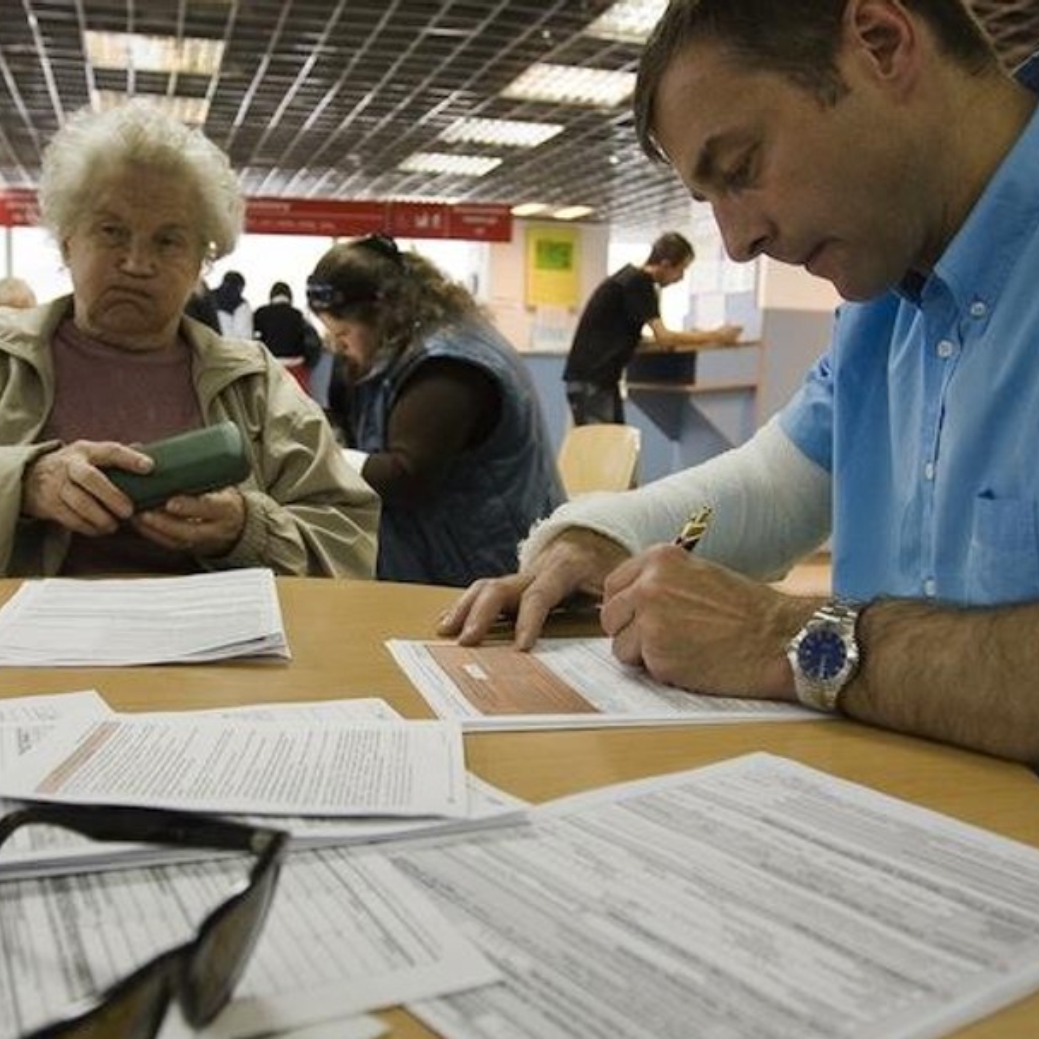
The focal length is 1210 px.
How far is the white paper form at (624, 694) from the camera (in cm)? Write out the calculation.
Opposite edges: (431, 711), (816, 714)
Real size ≈ 30.3 cm
Size in pixels = √((816 − 431)² + (714 − 711)²) = 385 px
Depth = focal length × real size ÷ size in pixels = 1210 × 30.3 ÷ 385 = 95.2 cm
